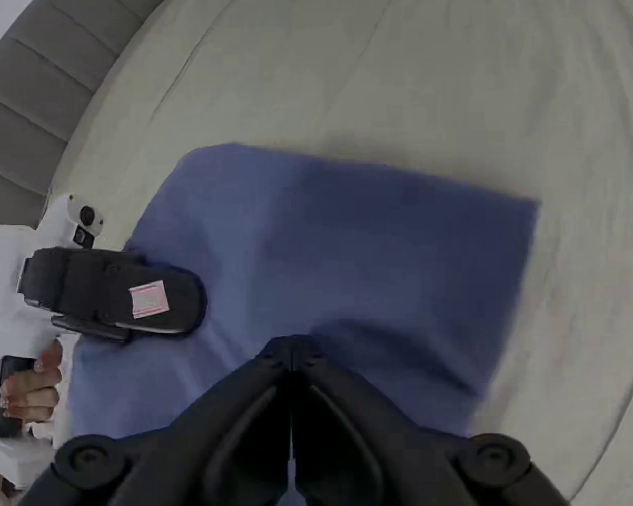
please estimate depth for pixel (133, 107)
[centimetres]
35 cm
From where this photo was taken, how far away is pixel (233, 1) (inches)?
12 in
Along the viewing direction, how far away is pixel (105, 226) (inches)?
11 in
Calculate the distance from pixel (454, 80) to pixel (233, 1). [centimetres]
38 cm
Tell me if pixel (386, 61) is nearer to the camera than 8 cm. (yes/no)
no
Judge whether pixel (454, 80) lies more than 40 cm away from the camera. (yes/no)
no
